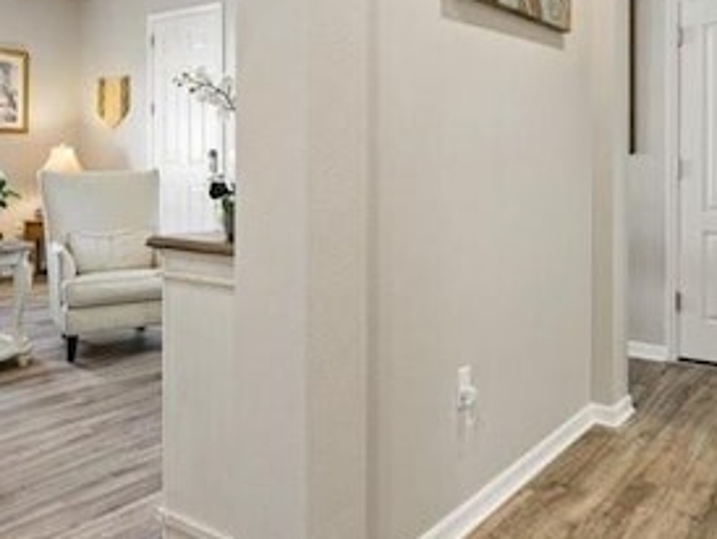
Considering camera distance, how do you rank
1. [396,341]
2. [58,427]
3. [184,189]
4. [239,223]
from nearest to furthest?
[239,223] < [396,341] < [58,427] < [184,189]

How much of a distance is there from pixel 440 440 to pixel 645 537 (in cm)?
72

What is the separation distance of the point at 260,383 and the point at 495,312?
110 cm

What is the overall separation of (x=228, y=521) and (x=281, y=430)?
63 cm

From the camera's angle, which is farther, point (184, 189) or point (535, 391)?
point (184, 189)

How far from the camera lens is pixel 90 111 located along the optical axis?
7683mm

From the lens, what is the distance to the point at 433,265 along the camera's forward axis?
2177 millimetres

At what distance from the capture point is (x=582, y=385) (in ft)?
10.8

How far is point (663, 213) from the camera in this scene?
424 centimetres

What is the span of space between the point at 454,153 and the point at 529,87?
2.05ft

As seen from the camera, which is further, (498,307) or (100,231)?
(100,231)

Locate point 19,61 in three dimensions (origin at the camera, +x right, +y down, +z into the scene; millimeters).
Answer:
(-3292, -2043, 7059)

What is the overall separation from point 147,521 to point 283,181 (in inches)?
57.0

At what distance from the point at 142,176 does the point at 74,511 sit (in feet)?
9.23

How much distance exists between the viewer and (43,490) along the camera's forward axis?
273 cm

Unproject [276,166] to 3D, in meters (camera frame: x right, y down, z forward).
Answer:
(-0.18, -0.23, 1.59)

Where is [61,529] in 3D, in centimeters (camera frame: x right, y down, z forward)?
(-92, 79, 246)

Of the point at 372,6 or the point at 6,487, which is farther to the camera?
the point at 6,487

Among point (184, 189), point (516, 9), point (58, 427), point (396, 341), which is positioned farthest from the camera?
point (184, 189)

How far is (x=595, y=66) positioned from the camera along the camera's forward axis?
3.18 meters

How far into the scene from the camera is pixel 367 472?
1.99 m

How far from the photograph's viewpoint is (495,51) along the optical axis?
7.93ft

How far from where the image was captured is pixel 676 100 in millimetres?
4105
